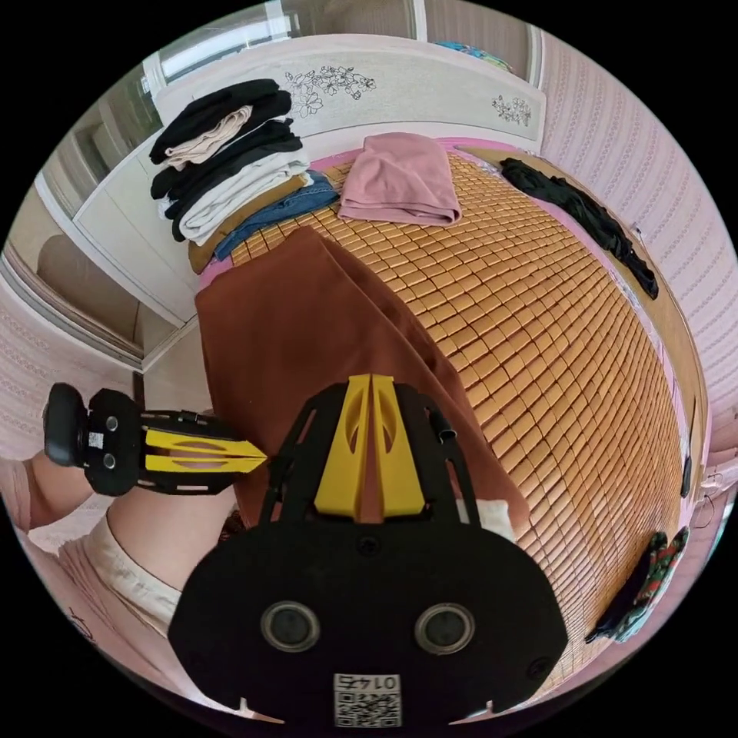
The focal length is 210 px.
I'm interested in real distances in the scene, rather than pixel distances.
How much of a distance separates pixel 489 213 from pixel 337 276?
44.7 cm

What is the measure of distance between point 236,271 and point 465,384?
391 millimetres

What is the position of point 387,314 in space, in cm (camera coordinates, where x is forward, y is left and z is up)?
(25.2, -2.0, 7.6)

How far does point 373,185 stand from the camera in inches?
14.02

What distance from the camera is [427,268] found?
0.335m

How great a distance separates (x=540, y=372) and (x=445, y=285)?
0.680 feet

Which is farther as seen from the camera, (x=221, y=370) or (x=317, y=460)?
(x=221, y=370)

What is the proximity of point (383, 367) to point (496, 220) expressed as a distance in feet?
1.622

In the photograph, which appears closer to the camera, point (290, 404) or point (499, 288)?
point (290, 404)

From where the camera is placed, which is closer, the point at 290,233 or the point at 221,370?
the point at 221,370

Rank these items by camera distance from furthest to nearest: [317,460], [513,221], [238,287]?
[513,221], [238,287], [317,460]

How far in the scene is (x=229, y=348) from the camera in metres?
0.257

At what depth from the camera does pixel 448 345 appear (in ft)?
0.947

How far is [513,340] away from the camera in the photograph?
0.289m

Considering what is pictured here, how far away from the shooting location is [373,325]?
0.250 meters

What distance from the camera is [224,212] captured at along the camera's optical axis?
308mm

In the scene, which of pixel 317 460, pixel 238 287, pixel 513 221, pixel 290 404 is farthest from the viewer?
pixel 513 221

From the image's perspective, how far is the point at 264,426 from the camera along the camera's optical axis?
0.225m

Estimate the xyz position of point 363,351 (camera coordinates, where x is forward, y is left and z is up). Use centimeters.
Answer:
(24.3, 0.9, 2.9)

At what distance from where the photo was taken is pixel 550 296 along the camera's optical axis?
0.314 m

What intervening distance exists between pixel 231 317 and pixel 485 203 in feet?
2.100

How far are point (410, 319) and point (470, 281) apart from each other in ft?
0.572

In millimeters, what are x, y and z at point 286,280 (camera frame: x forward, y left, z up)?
(282, 124, 141)
